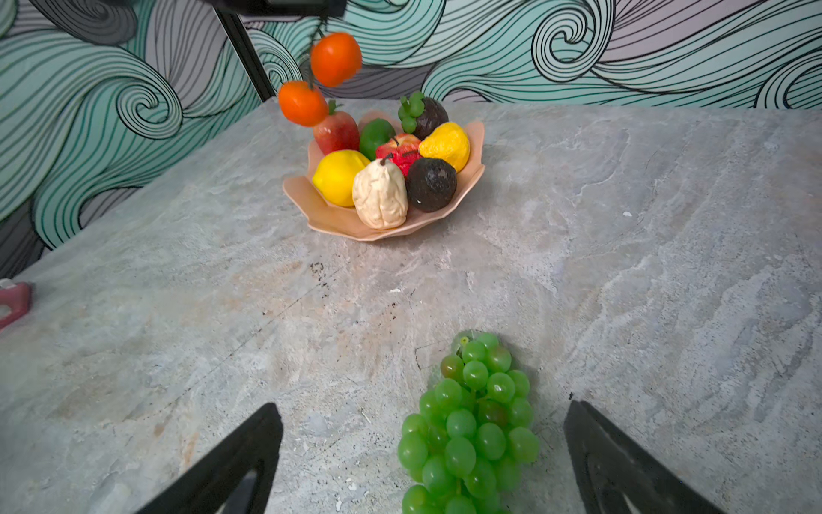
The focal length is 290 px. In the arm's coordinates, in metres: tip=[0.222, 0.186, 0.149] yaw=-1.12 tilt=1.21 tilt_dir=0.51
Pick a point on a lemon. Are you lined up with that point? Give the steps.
Lemon: pixel (341, 165)
Where the gripper would land, going straight down: (443, 466)
Offset right in the image ≈ -0.106 m
Offset up in the image ≈ 0.279 m
Image right, in the arm's axes = (cos(yaw), sin(yaw)) = (cos(-1.12), sin(-1.12)) = (0.436, -0.900)
Image up, in the arm's axes = (-sin(yaw), cos(yaw)) = (0.900, 0.436)
Move = offset right · image right + offset up · image up = -0.106 · (0.436, -0.900) + 0.279 · (0.900, 0.436) = (0.205, 0.217) m
New position = tip + move = (0.222, 0.186) + (0.205, 0.217) = (0.427, 0.403) m
Distance to move = √(0.205² + 0.217²) = 0.299 m
Lined up (within 0.02 m)? 0.299 ≥ 0.02, so no
